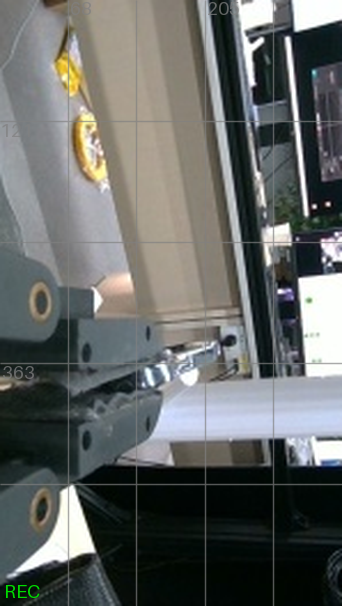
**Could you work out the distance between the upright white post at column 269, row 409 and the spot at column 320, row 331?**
2.01m

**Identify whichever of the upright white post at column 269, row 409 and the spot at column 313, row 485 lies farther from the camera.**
the spot at column 313, row 485

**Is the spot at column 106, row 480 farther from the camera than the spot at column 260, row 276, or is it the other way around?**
the spot at column 106, row 480

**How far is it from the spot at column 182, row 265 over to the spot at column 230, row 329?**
0.27m

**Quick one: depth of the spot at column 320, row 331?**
2.10m

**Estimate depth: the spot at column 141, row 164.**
1.56m

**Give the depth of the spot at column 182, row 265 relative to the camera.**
1.65m

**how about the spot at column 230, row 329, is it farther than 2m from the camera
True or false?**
false

